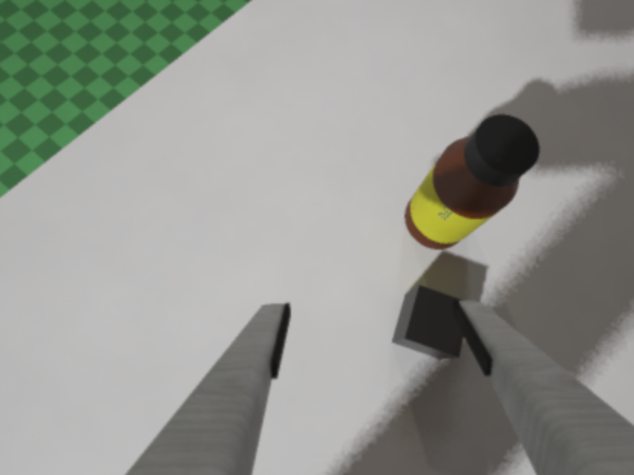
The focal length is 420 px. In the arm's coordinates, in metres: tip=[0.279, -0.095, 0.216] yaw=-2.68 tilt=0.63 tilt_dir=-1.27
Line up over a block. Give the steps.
Block: at (429, 324)
Where the gripper would land if it went straight down: (334, 337)
Gap right in the image ≈ 0.049 m
Gap up in the image ≈ 0.004 m
Image right, in the arm's axes = (cos(yaw), sin(yaw)) = (cos(-2.68), sin(-2.68)) = (-0.895, -0.445)
Image up, in the arm's axes = (-sin(yaw), cos(yaw)) = (0.445, -0.895)
Move = gap right * image right + gap up * image up = 0.049 * (-0.895, -0.445) + 0.004 * (0.445, -0.895) = (-0.042, -0.025) m
Target = tip + move = (0.279, -0.095) + (-0.042, -0.025) = (0.237, -0.120) m
Distance to move = sqrt((-0.042)^2 + (-0.025)^2) = 0.049 m
Lined up before moving (within 0.02 m)? 0.049 >= 0.02, so no
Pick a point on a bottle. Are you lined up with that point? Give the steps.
Bottle: at (472, 181)
Where the gripper would land if it went straight down: (334, 337)
Gap right in the image ≈ 0.058 m
Gap up in the image ≈ 0.065 m
Image right, in the arm's axes = (cos(yaw), sin(yaw)) = (cos(-2.68), sin(-2.68)) = (-0.895, -0.445)
Image up, in the arm's axes = (-sin(yaw), cos(yaw)) = (0.445, -0.895)
Move = gap right * image right + gap up * image up = 0.058 * (-0.895, -0.445) + 0.065 * (0.445, -0.895) = (-0.023, -0.084) m
Target = tip + move = (0.279, -0.095) + (-0.023, -0.084) = (0.256, -0.179) m
Distance to move = sqrt((-0.023)^2 + (-0.084)^2) = 0.087 m
Lined up (within 0.02 m)? 0.087 >= 0.02, so no
